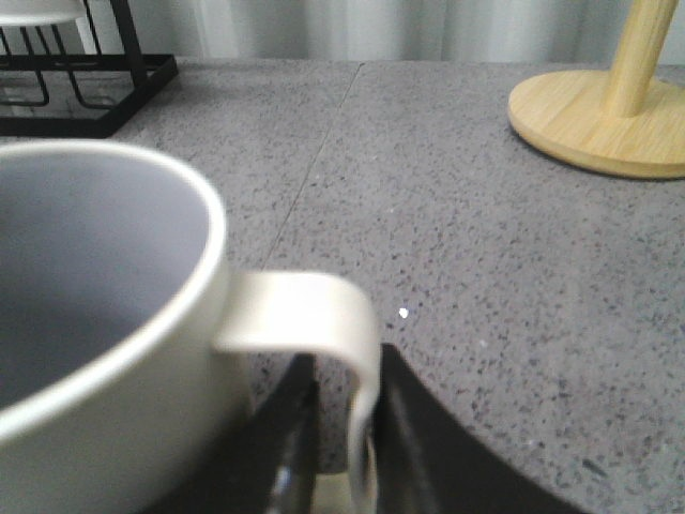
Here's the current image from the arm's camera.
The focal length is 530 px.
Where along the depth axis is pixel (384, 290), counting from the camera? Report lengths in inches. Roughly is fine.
about 8 inches
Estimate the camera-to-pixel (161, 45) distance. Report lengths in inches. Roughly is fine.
about 19 inches
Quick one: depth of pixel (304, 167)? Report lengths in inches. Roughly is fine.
about 12 inches
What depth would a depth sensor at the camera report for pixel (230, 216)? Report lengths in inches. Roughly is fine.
about 10 inches
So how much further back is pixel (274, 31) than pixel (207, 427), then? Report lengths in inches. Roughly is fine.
about 15 inches
